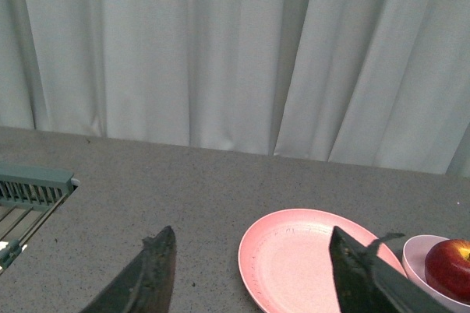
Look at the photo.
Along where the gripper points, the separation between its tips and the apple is 21.2 cm.
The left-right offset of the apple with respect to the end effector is 28.4 cm to the right.
